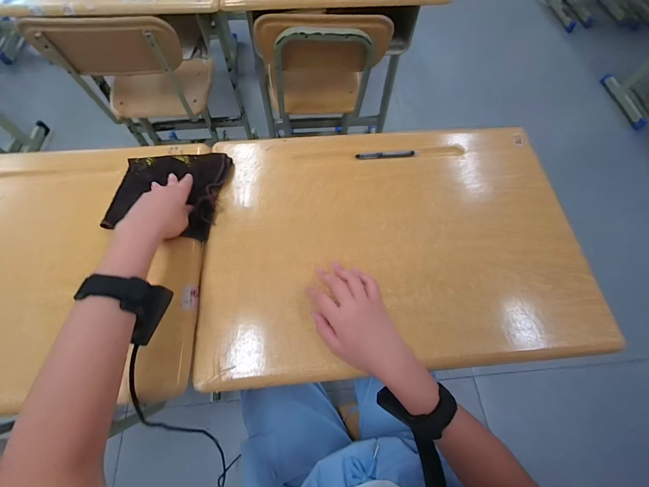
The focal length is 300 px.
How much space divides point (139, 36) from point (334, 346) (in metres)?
0.85

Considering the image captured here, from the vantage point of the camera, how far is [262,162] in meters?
0.52

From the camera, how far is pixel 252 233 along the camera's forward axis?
469 mm

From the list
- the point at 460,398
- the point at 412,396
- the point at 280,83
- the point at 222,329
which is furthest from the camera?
the point at 460,398

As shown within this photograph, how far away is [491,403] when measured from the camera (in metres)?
1.03

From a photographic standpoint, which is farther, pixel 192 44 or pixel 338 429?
pixel 192 44

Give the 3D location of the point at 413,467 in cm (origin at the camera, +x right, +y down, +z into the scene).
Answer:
(13.2, 33.0, 44.5)

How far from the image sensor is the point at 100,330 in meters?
0.28

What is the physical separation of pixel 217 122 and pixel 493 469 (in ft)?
4.53

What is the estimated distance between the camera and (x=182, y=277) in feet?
1.41

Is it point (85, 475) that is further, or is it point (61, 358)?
point (61, 358)

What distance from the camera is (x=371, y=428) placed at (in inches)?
23.73

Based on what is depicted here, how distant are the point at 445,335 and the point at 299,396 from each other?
33.1 centimetres

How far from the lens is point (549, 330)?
41.5 centimetres

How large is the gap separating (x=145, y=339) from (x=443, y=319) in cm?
37.8

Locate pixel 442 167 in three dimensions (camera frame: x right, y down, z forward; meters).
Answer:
(0.201, -0.130, 0.517)

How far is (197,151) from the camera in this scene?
21.40 inches

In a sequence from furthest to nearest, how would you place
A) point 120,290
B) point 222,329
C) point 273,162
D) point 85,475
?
point 273,162
point 222,329
point 120,290
point 85,475

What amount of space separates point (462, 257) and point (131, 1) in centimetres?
96.4

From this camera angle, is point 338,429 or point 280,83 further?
point 280,83

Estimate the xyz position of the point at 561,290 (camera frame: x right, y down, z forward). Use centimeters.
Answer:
(34.8, 6.9, 44.3)

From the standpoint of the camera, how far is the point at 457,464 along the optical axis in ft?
1.26

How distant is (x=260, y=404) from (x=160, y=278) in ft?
1.04
